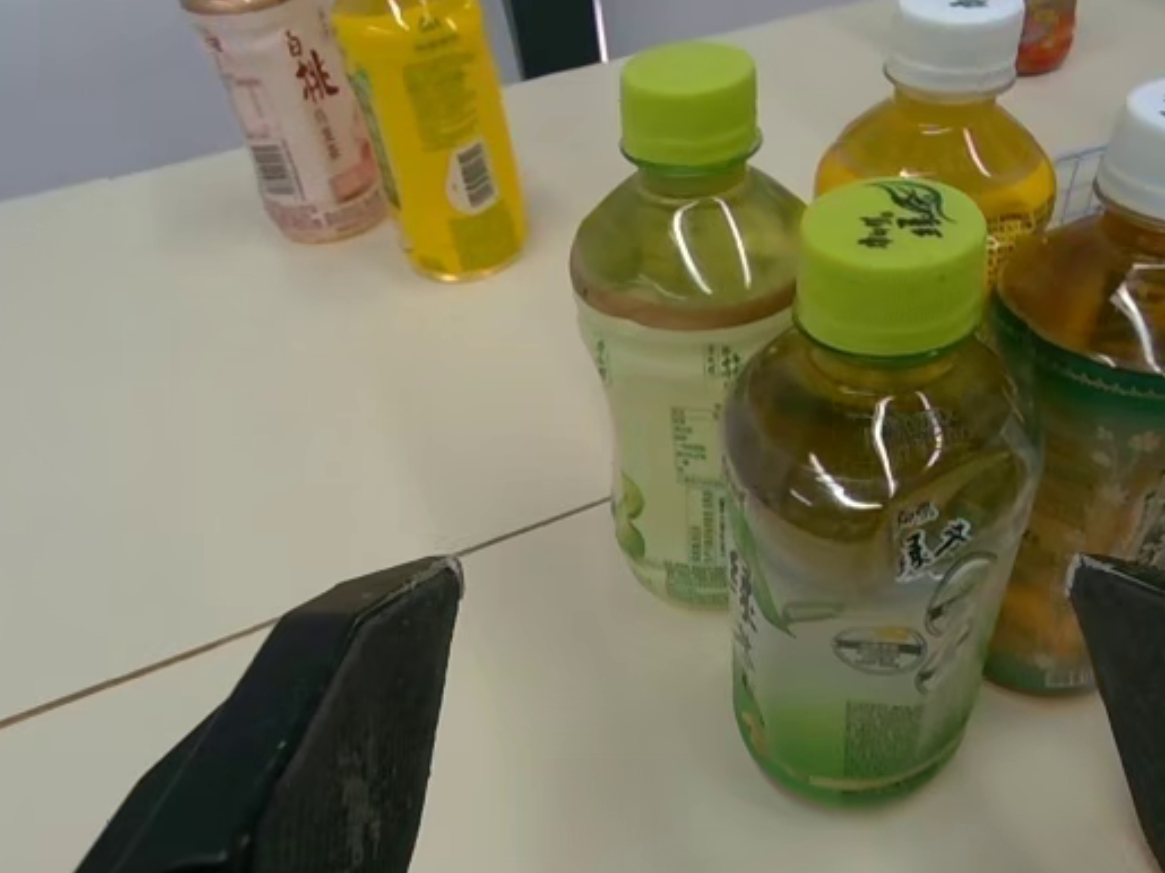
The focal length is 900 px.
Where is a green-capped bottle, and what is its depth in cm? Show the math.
Location: (881, 498)
Endpoints: (728, 495), (1036, 482)
Apparent span = √((1036 - 728)² + (495 - 482)²) = 308 px
True span ≈ 5.8 cm
Depth = focal length × true span / apparent span = 900 × 5.8 / 308 = 16.9 cm
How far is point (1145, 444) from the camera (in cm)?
17.9
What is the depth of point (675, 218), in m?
0.201
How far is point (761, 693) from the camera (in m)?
0.210
